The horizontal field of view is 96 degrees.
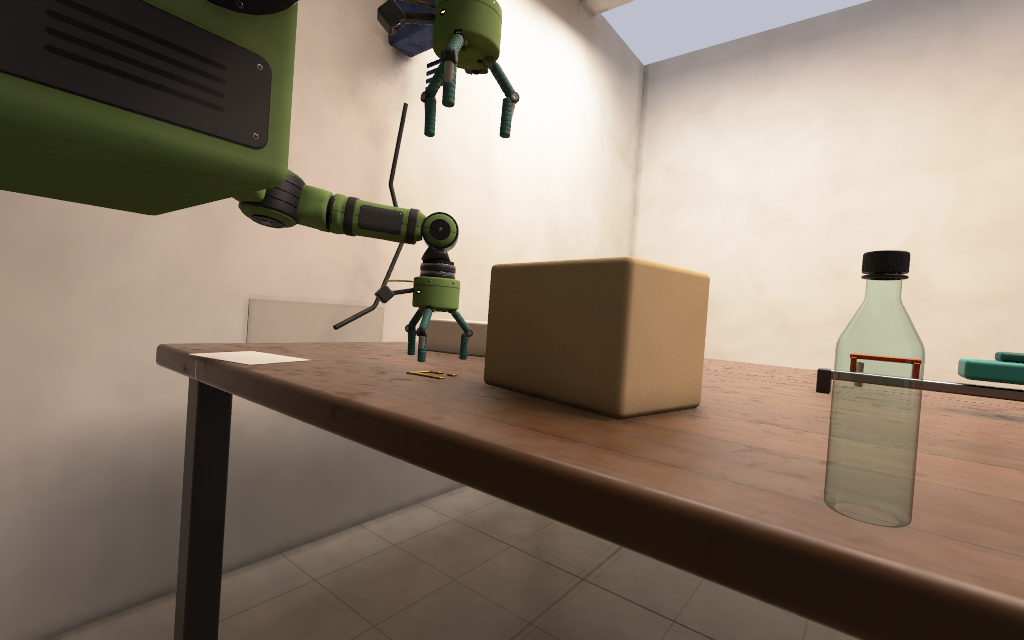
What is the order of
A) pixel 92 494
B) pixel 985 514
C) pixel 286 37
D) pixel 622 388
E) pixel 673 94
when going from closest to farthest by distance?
pixel 286 37, pixel 985 514, pixel 622 388, pixel 92 494, pixel 673 94

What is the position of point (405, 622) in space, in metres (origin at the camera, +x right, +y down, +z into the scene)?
(-0.290, 0.824, 1.257)

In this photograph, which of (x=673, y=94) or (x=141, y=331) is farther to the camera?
(x=673, y=94)

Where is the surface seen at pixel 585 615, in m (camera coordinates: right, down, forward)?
(0.213, 0.858, 1.339)

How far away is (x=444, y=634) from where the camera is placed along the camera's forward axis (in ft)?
4.006

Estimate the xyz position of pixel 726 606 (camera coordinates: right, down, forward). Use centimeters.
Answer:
(66.5, 88.8, 143.0)

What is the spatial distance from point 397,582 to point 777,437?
4.309 ft

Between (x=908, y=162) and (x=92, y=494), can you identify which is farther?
(x=908, y=162)

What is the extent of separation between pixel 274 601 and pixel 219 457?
575 mm

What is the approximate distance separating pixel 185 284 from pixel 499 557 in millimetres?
1319

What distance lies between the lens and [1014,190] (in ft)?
7.687

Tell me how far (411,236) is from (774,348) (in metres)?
2.886

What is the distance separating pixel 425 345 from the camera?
0.773 m

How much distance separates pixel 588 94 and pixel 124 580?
313.4 cm

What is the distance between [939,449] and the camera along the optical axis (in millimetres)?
525

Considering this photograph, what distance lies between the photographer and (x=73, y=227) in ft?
3.616

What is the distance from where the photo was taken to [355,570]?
1.484 meters

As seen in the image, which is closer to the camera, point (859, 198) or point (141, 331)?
point (141, 331)

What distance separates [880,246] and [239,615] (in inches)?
134.62

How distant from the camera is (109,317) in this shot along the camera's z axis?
1.165 metres

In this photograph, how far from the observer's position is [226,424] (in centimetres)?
102.2

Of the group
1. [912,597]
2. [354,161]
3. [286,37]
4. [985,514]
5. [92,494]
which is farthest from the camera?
[354,161]

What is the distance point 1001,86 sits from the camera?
2.383 metres
